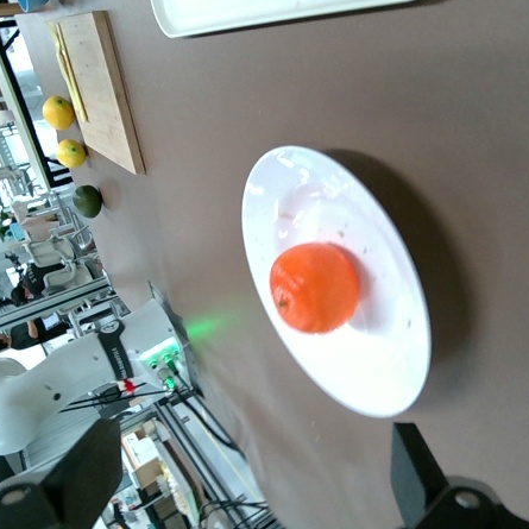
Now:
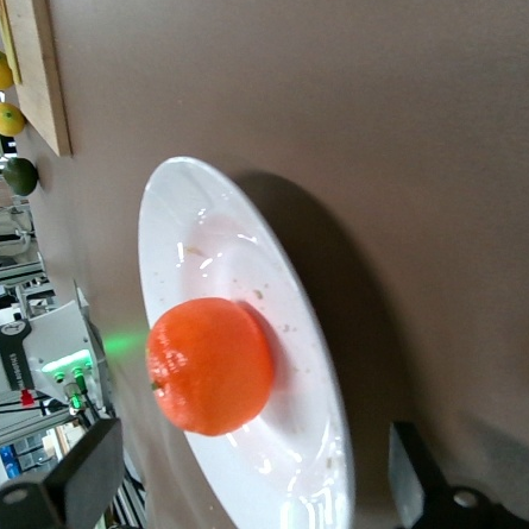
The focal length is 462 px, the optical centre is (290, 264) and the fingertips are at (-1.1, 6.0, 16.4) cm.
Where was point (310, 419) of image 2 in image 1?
[389, 309]
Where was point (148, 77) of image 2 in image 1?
[226, 98]
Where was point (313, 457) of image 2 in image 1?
[395, 333]
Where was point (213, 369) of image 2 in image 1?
[321, 283]
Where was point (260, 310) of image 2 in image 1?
[343, 244]
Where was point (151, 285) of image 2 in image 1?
[253, 249]
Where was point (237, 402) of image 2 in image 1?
[338, 305]
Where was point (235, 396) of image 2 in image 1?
[337, 301]
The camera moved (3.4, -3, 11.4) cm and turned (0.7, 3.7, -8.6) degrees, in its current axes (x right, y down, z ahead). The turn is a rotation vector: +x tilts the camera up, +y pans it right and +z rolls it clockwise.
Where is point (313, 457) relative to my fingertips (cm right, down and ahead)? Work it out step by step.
Same point in image 1: (395, 333)
Lens distortion: small
With the camera's turn undone = (395, 333) rotated by (-0.7, -3.7, 8.6) degrees = (353, 350)
Disparity in y = 350 - 457 = -107 px
Pixels from centre = 350 - 264 = 86 px
Depth = (focal length * move down - pixels from centre * move ahead) / disparity = (462 * (-3) - 86 * 11.4) / (-107) = (-1386 - 980.4) / (-107) = -2366.4 / (-107) = 22.1 cm
Right of the camera = (x - centre x) * depth / focal length = (313 - 290) * 22.1 / 462 = 1.1 cm
Down from the camera = (y - centre y) * depth / focal length = (457 - 264) * 22.1 / 462 = 9.2 cm
Offset = (right, down, depth) - fingertips = (1.1, 9.2, 22.1) - (-1.1, 6.0, 16.4) = (2.2, 3.2, 5.7) cm
Between the fingers? no
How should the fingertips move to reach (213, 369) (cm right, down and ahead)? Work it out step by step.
Same point in image 1: (321, 283)
Lens distortion: small
With the camera's turn undone = (321, 283) rotated by (-0.7, -3.7, 8.6) degrees = (288, 291)
Disparity in y = 291 - 369 = -78 px
Pixels from centre = 291 - 264 = 27 px
Depth = (focal length * move down - pixels from centre * move ahead) / disparity = (462 * (-3) - 27 * 11.4) / (-78) = (-1386 - 307.8) / (-78) = -1693.8 / (-78) = 21.7 cm
Right of the camera = (x - centre x) * depth / focal length = (213 - 290) * 21.7 / 462 = -3.6 cm
Down from the camera = (y - centre y) * depth / focal length = (369 - 264) * 21.7 / 462 = 4.9 cm
Offset = (right, down, depth) - fingertips = (-3.6, 4.9, 21.7) - (-1.1, 6.0, 16.4) = (-2.5, -1.1, 5.3) cm
Between the fingers? no
